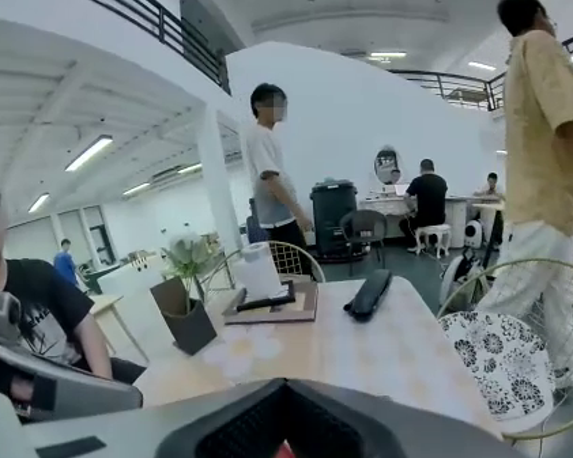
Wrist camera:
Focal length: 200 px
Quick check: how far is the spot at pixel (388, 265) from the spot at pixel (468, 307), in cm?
about 120.6 cm
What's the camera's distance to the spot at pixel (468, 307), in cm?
about 109.6 cm
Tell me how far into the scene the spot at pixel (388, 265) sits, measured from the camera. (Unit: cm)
about 229.7 cm
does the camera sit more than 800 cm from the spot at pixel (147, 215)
no
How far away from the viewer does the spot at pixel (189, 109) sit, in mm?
about 2736 mm
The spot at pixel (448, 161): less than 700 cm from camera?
yes
